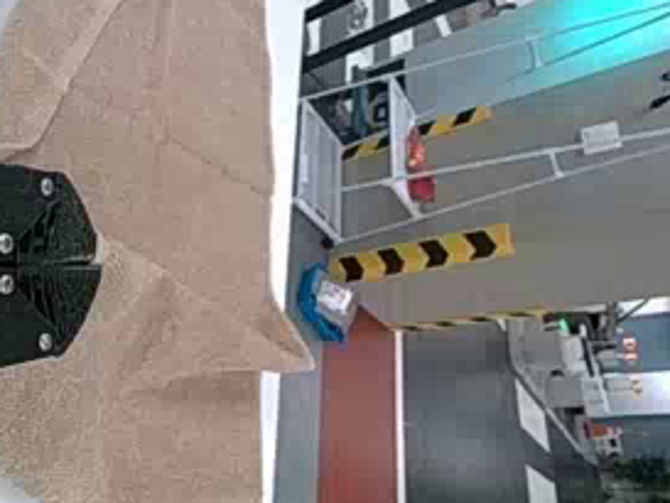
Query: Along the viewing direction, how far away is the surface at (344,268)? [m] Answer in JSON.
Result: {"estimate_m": 2.42}
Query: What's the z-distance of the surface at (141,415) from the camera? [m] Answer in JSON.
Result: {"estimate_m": 0.34}
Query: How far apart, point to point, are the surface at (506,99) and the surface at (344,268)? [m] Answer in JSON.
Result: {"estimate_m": 1.02}
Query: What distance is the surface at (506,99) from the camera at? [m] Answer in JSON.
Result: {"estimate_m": 2.41}
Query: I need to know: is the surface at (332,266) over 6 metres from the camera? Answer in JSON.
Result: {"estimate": false}
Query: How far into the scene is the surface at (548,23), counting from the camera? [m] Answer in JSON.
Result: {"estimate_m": 2.53}
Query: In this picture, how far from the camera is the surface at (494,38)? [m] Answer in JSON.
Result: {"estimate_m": 2.62}
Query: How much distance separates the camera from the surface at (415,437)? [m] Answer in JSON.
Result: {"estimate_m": 3.15}
